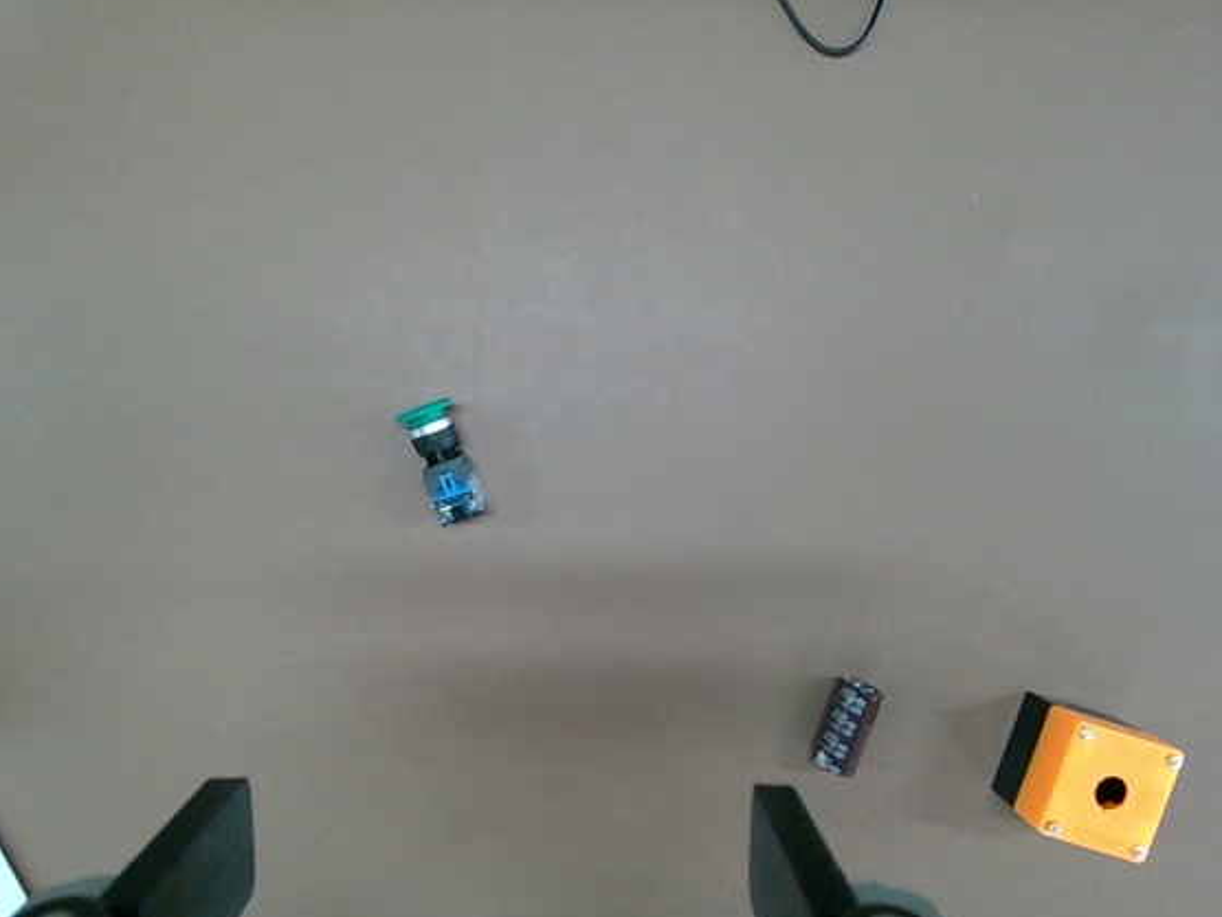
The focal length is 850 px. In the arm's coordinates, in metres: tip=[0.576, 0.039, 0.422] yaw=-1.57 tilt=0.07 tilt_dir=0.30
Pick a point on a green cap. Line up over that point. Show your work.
Green cap: pixel (416, 416)
Going straight down, the gripper lands at: (557, 550)
Error right in the image: about -0.089 m
Error up in the image: about 0.092 m
Image right, in the arm's axes = (cos(yaw), sin(yaw)) = (cos(-1.57), sin(-1.57)) = (0.001, -1.000)
Image up, in the arm's axes = (-sin(yaw), cos(yaw)) = (1.000, 0.001)
Move = error right * image right + error up * image up = -0.089 * (0.001, -1.000) + 0.092 * (1.000, 0.001) = (0.092, 0.089) m
New position = tip + move = (0.576, 0.039) + (0.092, 0.089) = (0.668, 0.128) m
Distance to move = sqrt(0.092^2 + 0.089^2) = 0.128 m
Lined up before the move (within 0.02 m)? 0.128 >= 0.02, so no
